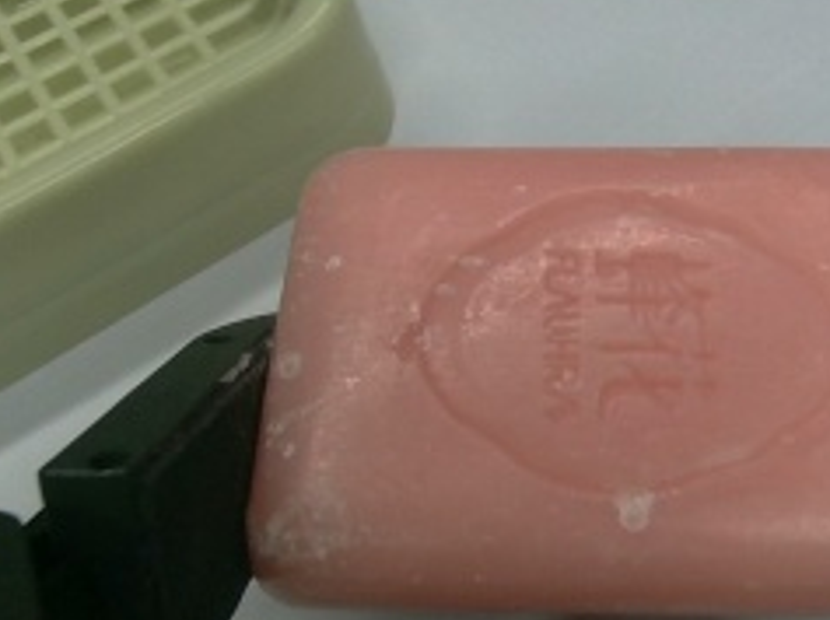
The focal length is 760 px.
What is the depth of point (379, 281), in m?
0.079
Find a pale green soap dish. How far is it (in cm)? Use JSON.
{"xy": [82, 68], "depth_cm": 14.1}
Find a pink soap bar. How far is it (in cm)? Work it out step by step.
Location: (628, 390)
Edges: (632, 152), (632, 611)
Size in pixels = 611 - 152 = 459 px
True size ~ 4.7 cm
Depth = focal length * true size / size in pixels = 760 * 4.7 / 459 = 7.8 cm
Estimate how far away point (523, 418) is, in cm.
7.2
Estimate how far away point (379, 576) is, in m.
0.069
